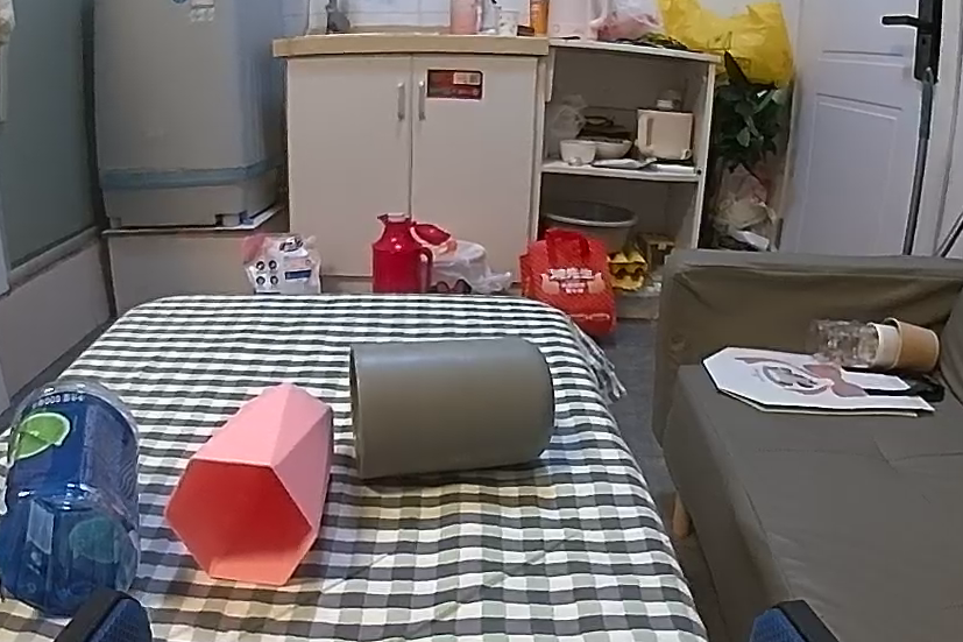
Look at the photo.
(1) What width must the gripper clear to close on the pink hexagonal cup at column 252, row 494 in millimeters?
Solution: about 60 mm
(2) Is the grey cylindrical cup at column 432, row 404 small enough across to fit a 30 mm opening?
Solution: nope
(3) need distance the lime label at column 37, row 431 to the pink hexagonal cup at column 252, row 494
In millimeters, please.
Solution: about 109 mm
(4) In terms of distance to the camera, which is greater: the lime label at column 37, row 431 or the grey cylindrical cup at column 432, row 404?
Solution: the grey cylindrical cup
(5) how long is the thing, the grey cylindrical cup at column 432, row 404
In millimeters, please.
Solution: about 104 mm
